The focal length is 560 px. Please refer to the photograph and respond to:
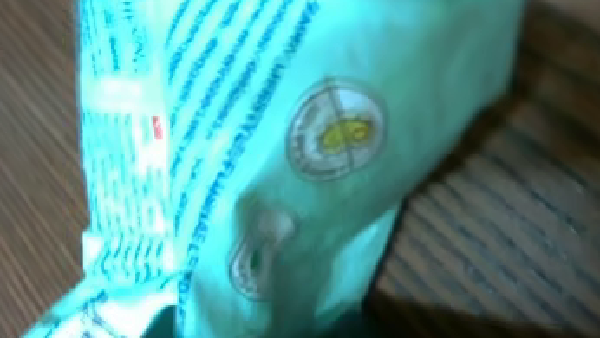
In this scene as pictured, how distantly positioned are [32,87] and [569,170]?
13.8 centimetres

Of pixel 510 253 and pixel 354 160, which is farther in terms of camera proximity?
pixel 510 253

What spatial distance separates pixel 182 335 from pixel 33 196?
107mm

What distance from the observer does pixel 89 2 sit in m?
0.089

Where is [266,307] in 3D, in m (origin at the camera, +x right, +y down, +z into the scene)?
(-0.004, 0.017, 0.072)

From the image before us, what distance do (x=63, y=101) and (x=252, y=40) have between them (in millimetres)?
101

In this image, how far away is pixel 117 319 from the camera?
3.87 inches

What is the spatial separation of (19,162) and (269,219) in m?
0.118

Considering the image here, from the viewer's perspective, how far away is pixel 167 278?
0.309 ft

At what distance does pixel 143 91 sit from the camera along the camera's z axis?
8.6cm

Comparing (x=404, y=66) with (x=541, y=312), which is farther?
(x=541, y=312)

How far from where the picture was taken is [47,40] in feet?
0.500

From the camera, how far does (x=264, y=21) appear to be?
0.066 m

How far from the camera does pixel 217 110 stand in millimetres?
67

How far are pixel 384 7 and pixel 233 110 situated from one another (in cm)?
2.1

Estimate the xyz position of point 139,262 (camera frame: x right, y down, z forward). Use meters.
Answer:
(-0.028, 0.016, 0.099)

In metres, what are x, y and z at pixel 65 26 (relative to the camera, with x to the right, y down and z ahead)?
(-0.064, -0.039, 0.149)

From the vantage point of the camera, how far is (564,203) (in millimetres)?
89

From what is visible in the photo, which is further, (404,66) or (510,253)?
(510,253)

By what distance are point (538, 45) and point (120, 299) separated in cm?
8.3

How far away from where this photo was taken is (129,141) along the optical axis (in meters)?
0.093
